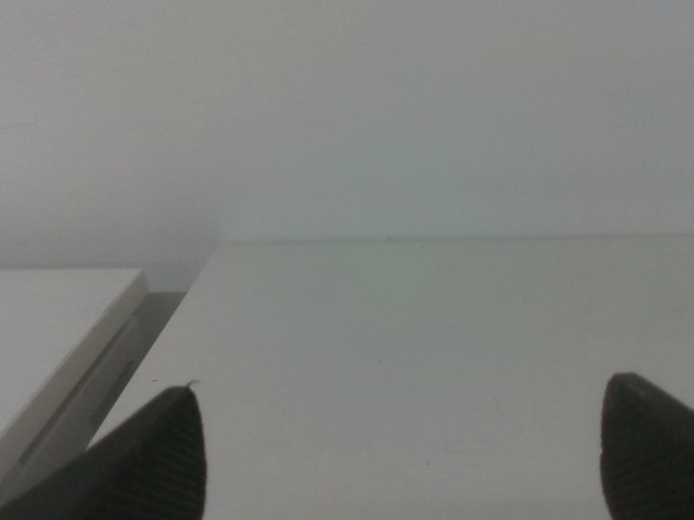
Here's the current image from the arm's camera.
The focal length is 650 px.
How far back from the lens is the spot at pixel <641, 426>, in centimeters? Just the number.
10
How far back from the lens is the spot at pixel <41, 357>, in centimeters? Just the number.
49
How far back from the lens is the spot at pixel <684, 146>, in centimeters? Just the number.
58
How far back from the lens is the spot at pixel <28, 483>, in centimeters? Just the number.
43
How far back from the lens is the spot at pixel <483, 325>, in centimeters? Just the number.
49
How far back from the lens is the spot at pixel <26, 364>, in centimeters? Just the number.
48
